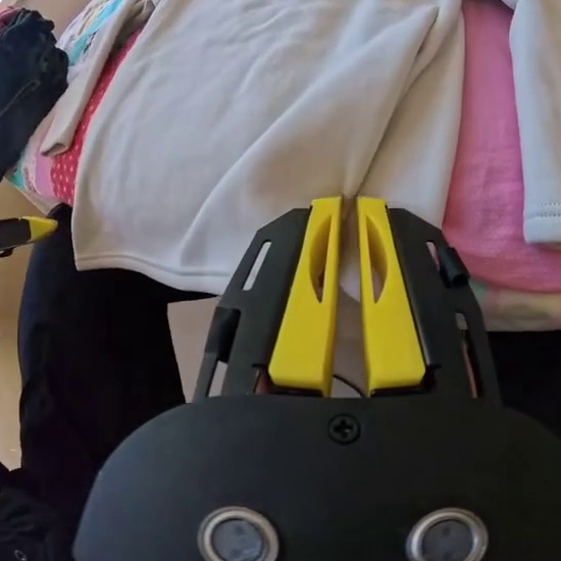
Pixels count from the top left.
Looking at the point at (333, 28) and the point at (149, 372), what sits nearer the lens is the point at (333, 28).
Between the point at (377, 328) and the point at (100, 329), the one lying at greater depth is the point at (100, 329).
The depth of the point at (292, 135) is 15.5 cm.
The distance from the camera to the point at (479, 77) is 13.2 cm.
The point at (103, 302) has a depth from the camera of 33.2 cm.
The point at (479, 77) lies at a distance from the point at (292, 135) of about 14.7 cm.
